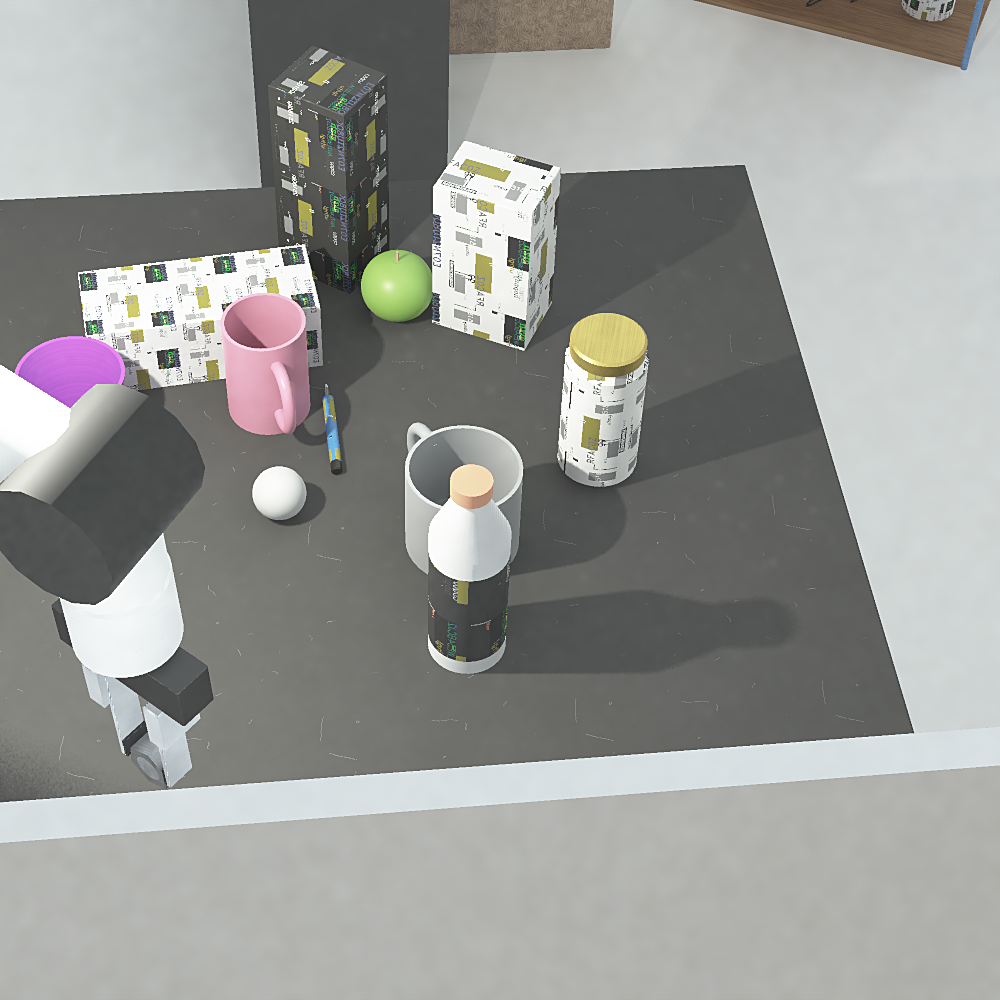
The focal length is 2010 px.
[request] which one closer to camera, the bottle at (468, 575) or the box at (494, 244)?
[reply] the bottle
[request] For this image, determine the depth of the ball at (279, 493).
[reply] 5.2 feet
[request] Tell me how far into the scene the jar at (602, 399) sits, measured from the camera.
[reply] 5.1 feet
